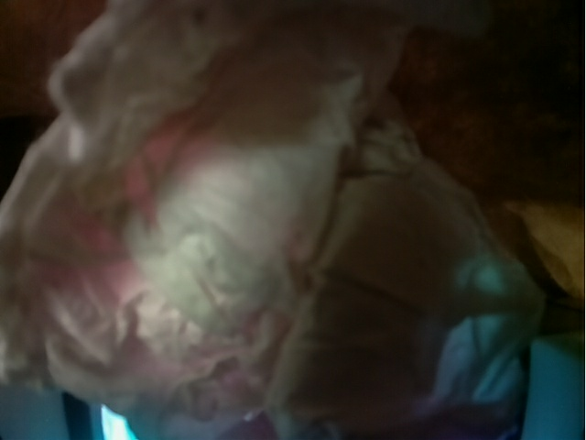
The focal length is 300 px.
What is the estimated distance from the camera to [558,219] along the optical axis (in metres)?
0.051

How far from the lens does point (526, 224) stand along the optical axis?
0.181ft

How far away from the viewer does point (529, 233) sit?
0.182 feet
